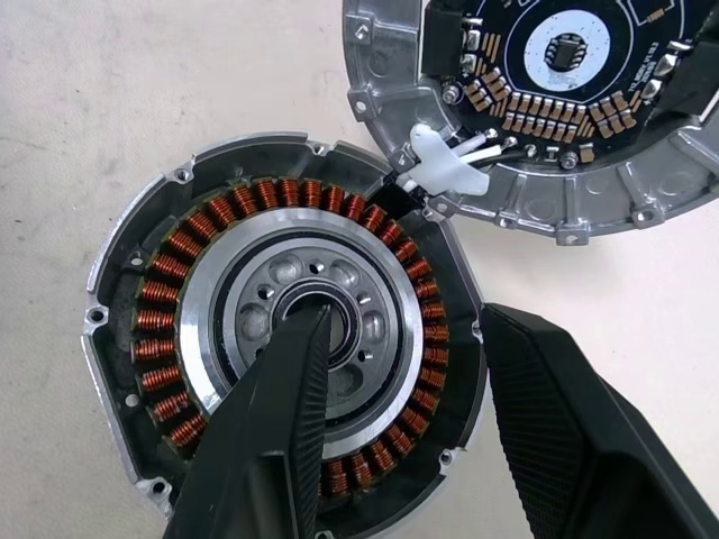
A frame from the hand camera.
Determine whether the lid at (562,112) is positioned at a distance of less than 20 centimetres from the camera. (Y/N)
Y

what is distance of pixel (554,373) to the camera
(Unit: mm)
66 millimetres

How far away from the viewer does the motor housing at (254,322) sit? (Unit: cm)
9.9 centimetres

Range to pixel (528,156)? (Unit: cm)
10.8 centimetres

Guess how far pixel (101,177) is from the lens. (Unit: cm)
11.6 centimetres

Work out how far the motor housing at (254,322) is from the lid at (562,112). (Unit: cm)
8.4 centimetres

